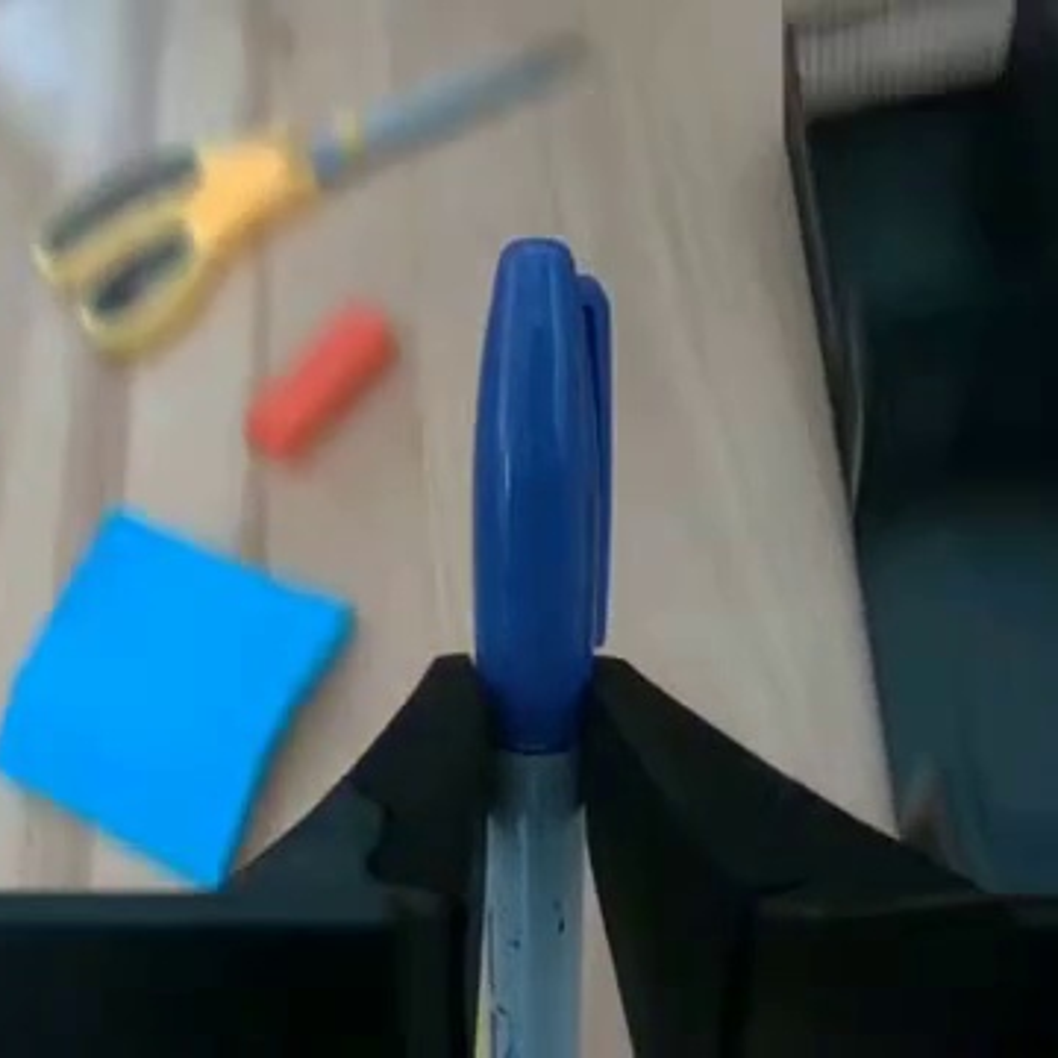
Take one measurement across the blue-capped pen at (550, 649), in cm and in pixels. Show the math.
True size ≈ 1.2 cm
Opposite edges: (477, 649), (595, 649)
Apparent size = 595 - 477 = 118 px
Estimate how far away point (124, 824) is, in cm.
22.7
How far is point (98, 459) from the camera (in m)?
0.287
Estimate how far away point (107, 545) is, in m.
0.252
